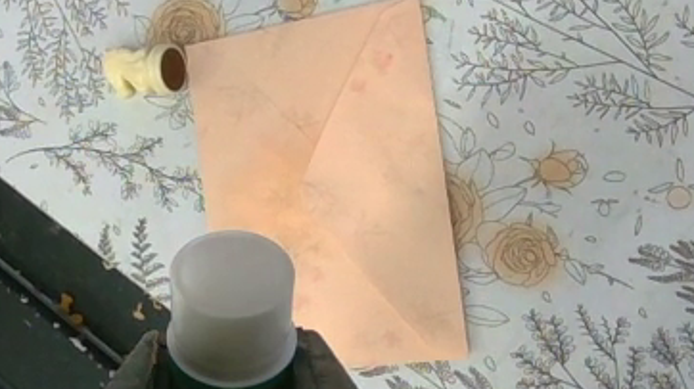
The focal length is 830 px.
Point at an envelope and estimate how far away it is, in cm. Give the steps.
Location: (315, 104)
Edge pixels: (205, 208), (442, 175)
Apparent size = sqrt((442 - 205)**2 + (208 - 175)**2) = 239 px
Actual size ~ 11.1 cm
Distance = focal length * actual size / apparent size = 830 * 11.1 / 239 = 38.5 cm
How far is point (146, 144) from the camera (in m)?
0.41
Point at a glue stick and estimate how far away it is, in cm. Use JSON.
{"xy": [231, 334], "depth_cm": 11.3}
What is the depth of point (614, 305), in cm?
34.1
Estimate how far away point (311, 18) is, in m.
0.38
